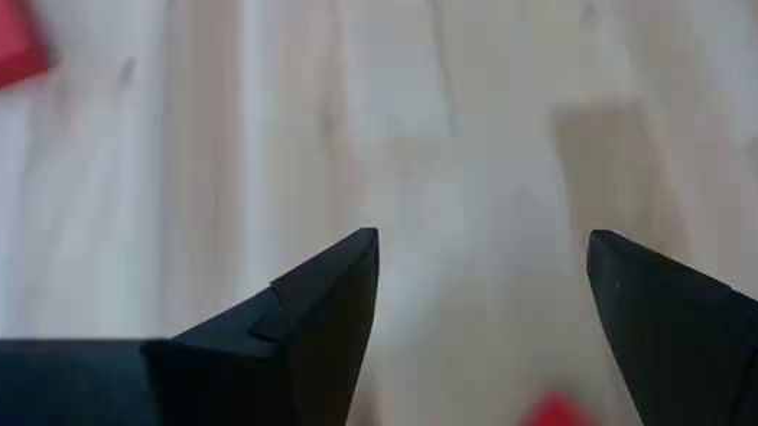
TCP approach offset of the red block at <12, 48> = 9.8 centimeters
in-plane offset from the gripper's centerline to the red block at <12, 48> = 18.7 centimeters to the left; 3.8 centimeters up
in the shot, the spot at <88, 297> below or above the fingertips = below
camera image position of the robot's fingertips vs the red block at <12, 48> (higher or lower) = lower
